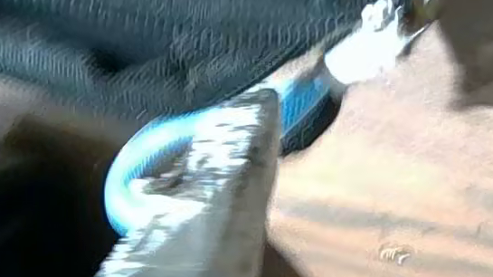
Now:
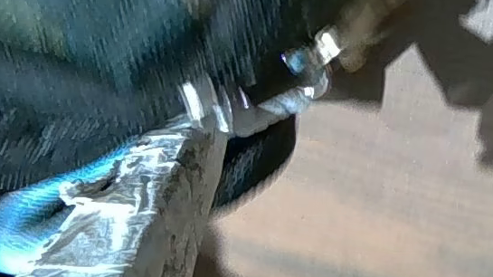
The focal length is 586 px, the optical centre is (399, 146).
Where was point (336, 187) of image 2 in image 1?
[367, 133]
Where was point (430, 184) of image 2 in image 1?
[460, 124]
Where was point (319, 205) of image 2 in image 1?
[350, 151]
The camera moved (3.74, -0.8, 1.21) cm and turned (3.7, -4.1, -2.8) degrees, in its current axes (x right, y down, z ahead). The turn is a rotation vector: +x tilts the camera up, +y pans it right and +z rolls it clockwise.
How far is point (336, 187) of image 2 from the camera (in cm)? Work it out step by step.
Match in image 1: (367, 133)
Lens distortion: small
Without the rotation = (367, 133) rotated by (-3.7, 4.1, 2.8) degrees = (409, 170)
Disparity in x = 409 - 336 = 73 px
Pixels from centre = 409 - 399 = 10 px
Depth = (focal length * move right - pixels from centre * move ahead) / disparity = (586 * 3.74 - 10 * 1.21) / 73 = (2191.64 - 12.1) / 73 = 2179.54 / 73 = 29.9 cm
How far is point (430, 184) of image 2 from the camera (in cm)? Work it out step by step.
Match in image 1: (460, 124)
Lens distortion: small
Without the rotation = (460, 124) rotated by (-3.7, 4.1, 2.8) degrees = (503, 166)
Disparity in x = 503 - 430 = 73 px
Pixels from centre = 503 - 399 = 104 px
Depth = (focal length * move right - pixels from centre * move ahead) / disparity = (586 * 3.74 - 104 * 1.21) / 73 = (2191.64 - 125.84) / 73 = 2065.8 / 73 = 28.3 cm
